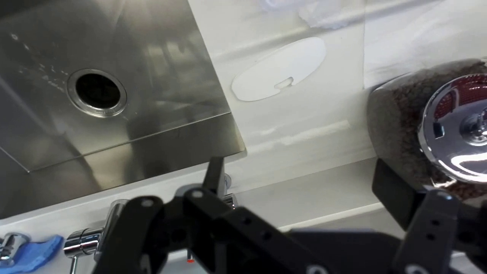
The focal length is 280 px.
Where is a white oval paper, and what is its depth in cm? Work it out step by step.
Location: (277, 68)
Endpoints: (237, 98), (324, 43)
Size in pixels = √((324 - 237)² + (98 - 43)²) = 103 px
True size ≈ 14.9 cm
Distance from the camera = focal length · true size / size in pixels = 280 · 14.9 / 103 = 40.5 cm
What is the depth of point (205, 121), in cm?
66.6
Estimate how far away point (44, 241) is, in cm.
65.2
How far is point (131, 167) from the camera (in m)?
0.640
